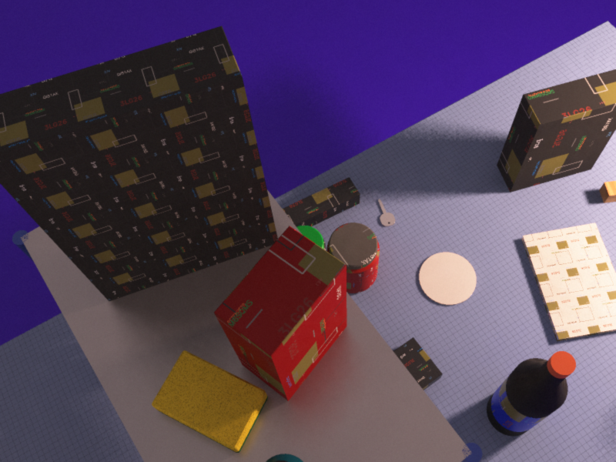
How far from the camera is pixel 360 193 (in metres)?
1.284

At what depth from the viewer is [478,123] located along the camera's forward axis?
133.9 cm

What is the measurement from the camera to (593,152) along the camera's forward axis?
1.216 meters

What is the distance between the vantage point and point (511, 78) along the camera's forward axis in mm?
1383

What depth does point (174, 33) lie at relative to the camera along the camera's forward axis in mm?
2733

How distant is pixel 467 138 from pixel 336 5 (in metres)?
1.619

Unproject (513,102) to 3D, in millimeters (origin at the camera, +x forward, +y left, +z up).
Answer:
(1357, -415, 259)

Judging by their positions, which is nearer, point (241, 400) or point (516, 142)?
point (241, 400)

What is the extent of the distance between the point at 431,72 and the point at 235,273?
1.995m

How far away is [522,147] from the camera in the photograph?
3.795ft

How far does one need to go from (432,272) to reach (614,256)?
32.6cm

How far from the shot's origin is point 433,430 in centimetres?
68.5

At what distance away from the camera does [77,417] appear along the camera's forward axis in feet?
3.688

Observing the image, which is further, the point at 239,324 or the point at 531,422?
the point at 531,422

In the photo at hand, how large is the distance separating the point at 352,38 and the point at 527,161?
1646 mm

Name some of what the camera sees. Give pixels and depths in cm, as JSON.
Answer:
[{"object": "box", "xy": [286, 312], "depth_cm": 56.8}, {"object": "sponge", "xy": [210, 400], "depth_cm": 68.4}]

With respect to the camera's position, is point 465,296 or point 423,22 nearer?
point 465,296

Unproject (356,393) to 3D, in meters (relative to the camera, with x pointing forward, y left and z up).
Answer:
(0.706, -0.051, -0.170)
